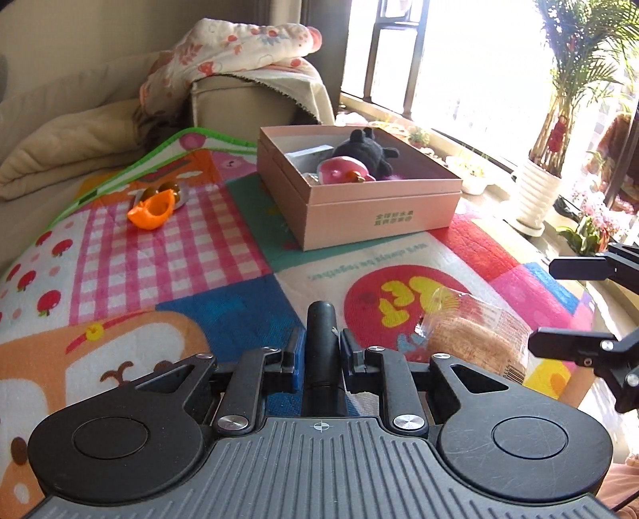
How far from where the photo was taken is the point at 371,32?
256.8 cm

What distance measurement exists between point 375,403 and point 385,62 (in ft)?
11.077

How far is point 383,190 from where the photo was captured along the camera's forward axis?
0.908ft

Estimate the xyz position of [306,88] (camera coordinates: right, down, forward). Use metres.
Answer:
(-0.023, -0.300, 0.451)

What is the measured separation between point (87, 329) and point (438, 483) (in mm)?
255

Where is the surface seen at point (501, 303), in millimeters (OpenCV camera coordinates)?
(180, 40, 257)

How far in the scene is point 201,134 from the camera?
45.1 cm

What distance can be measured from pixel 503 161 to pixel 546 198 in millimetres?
683

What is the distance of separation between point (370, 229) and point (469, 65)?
8.330 ft

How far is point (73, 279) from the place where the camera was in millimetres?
216

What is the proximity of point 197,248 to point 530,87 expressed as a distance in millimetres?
2434

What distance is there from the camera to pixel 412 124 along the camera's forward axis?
239.9 cm

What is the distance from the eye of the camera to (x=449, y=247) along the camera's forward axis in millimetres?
320

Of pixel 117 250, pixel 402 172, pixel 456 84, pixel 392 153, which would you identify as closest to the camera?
pixel 117 250

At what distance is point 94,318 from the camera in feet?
0.633

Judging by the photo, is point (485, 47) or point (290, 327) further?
point (485, 47)

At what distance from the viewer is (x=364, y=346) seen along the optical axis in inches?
8.35

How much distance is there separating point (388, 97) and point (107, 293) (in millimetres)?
3268

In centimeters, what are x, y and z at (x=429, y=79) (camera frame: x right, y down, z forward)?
(101.4, -169.9, 224.6)

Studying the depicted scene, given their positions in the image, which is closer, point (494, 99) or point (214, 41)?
point (214, 41)

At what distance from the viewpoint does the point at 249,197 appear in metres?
0.360

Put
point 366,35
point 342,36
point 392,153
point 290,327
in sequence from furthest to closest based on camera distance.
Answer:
point 366,35, point 342,36, point 392,153, point 290,327

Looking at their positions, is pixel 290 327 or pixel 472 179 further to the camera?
pixel 472 179
